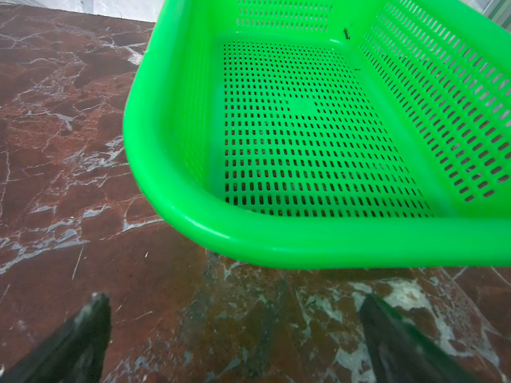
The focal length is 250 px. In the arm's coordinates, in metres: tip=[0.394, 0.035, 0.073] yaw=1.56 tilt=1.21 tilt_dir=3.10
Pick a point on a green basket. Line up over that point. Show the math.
Green basket: pixel (347, 127)
Where the gripper would land: (221, 341)
Gap right in the picture ≈ 0.123 m
Gap up in the picture ≈ 0.169 m
Picture right, in the arm's axes = (cos(yaw), sin(yaw)) = (cos(1.56), sin(1.56)) = (0.011, 1.000)
Picture up, in the arm's axes = (-sin(yaw), cos(yaw)) = (-1.000, 0.011)
Move = gap right · picture right + gap up · picture up = 0.123 · (0.011, 1.000) + 0.169 · (-1.000, 0.011) = (-0.168, 0.125) m
New position = tip + move = (0.394, 0.035) + (-0.168, 0.125) = (0.226, 0.160) m
Length of the move = √((-0.168)² + 0.125²) = 0.209 m
Lined up already (within 0.02 m)? 0.209 ≥ 0.02, so no
